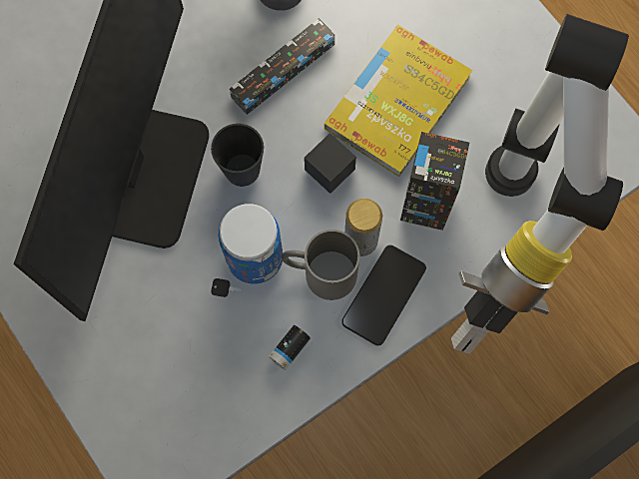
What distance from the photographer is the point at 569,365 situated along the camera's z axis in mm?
2371

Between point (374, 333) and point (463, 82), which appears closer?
point (374, 333)

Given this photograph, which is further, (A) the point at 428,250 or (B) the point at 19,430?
(B) the point at 19,430

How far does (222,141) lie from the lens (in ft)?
4.976

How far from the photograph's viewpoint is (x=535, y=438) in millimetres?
2211

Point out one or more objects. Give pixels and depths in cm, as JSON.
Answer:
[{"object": "cup", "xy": [238, 153], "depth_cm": 157.6}, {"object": "mug", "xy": [328, 263], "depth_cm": 153.1}]

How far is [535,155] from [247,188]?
456 millimetres

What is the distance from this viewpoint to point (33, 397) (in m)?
2.354

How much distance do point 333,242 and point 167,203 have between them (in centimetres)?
27.7

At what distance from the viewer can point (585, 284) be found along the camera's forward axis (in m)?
2.426

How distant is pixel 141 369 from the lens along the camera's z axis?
1.490 metres

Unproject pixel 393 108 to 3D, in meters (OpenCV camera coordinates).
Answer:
(0.119, -0.211, 1.582)

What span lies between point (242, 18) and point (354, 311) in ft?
1.759

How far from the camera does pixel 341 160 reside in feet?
4.993

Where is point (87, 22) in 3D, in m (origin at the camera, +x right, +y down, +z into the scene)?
(-0.389, -0.364, 1.653)

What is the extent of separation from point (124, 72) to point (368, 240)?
42.5 cm

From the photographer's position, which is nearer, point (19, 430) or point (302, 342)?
point (302, 342)

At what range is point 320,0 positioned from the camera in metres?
1.663
